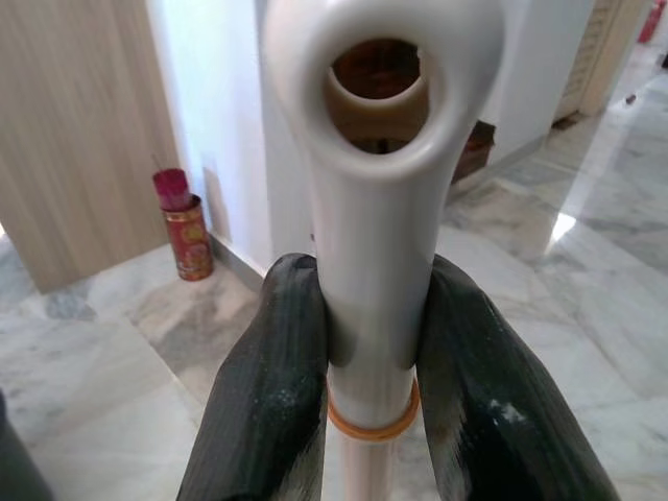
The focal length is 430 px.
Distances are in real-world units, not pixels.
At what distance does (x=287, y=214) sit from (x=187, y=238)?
0.292 metres

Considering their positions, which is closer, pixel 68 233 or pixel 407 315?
pixel 407 315

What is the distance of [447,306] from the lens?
7.6 centimetres

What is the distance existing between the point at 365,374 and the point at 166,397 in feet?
3.002

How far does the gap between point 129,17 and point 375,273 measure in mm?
1115

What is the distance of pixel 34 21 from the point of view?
84.0 cm

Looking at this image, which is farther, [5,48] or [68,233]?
[68,233]

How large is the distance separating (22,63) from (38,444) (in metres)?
0.751

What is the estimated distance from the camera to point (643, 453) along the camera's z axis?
0.835m

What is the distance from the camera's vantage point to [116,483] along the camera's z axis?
773 millimetres

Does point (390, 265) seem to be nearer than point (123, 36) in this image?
Yes

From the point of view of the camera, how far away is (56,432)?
82.2 centimetres

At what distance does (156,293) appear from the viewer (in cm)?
111.6

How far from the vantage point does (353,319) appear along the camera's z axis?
78 millimetres

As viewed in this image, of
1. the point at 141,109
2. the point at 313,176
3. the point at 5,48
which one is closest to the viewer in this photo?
the point at 313,176

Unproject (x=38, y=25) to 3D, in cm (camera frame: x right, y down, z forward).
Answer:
(-60.3, -44.5, 84.5)

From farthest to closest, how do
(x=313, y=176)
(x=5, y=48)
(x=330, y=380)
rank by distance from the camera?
(x=5, y=48), (x=330, y=380), (x=313, y=176)

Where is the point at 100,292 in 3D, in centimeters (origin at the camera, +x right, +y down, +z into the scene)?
(-63.1, 11.5, 111.2)

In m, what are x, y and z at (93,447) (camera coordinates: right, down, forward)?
(-0.473, 0.379, 0.808)

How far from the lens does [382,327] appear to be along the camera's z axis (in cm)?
7.8

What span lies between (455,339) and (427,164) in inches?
1.15

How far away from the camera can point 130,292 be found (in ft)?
3.661

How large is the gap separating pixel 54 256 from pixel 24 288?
147 millimetres
